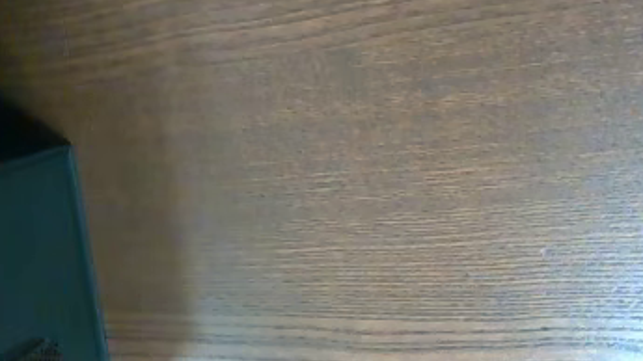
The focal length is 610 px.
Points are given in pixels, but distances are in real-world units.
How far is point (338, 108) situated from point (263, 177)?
0.053 metres

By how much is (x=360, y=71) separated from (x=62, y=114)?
16.5cm

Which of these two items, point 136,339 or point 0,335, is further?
point 136,339

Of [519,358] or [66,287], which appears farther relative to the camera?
[66,287]

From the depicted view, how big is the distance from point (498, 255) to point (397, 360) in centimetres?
7.9

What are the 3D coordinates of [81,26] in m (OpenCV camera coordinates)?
(-0.122, -0.079, 0.311)

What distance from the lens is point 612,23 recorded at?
0.791 ft

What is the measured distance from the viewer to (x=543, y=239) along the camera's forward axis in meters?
0.275

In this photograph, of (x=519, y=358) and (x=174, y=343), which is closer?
(x=519, y=358)

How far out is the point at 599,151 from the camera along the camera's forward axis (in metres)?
0.257

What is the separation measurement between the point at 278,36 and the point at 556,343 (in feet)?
0.649

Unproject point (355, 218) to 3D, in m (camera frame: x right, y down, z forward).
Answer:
(0.017, 0.018, 0.299)

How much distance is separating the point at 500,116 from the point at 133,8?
7.29 inches

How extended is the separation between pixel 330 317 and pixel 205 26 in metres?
0.160

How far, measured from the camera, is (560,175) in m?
0.265

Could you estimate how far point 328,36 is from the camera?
0.907ft

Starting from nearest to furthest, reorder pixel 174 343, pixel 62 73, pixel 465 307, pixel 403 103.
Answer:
pixel 403 103
pixel 465 307
pixel 62 73
pixel 174 343

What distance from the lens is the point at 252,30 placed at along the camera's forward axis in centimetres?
28.6

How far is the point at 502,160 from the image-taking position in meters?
0.270

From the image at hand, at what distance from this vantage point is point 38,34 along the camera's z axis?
31.9 cm

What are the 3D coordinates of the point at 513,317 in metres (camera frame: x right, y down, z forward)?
(0.093, 0.066, 0.290)

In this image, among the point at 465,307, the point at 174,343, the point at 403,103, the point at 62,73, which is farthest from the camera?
the point at 174,343

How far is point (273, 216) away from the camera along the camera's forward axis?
0.311m
